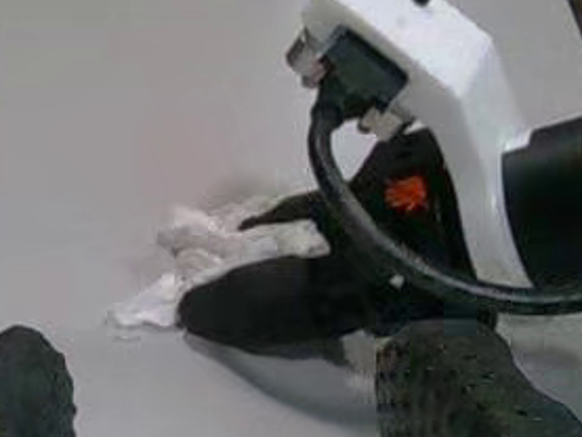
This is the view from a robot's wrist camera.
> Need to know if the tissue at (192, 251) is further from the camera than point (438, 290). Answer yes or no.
yes
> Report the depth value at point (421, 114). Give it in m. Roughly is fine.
about 0.23 m
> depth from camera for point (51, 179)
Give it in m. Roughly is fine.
about 0.37 m
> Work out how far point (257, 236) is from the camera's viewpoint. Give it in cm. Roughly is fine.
about 30 cm
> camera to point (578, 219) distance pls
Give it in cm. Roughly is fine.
about 23 cm
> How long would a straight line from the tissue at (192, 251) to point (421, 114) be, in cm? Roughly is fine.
about 11 cm
